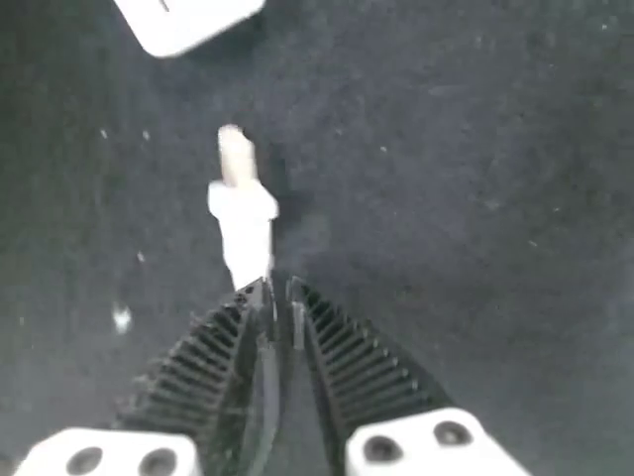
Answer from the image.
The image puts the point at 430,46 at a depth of one hundred nineteen millimetres.
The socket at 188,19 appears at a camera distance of ninety-five millimetres.
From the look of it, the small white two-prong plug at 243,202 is one hundred twenty-six millimetres from the camera.
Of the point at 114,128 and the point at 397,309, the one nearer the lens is the point at 114,128.
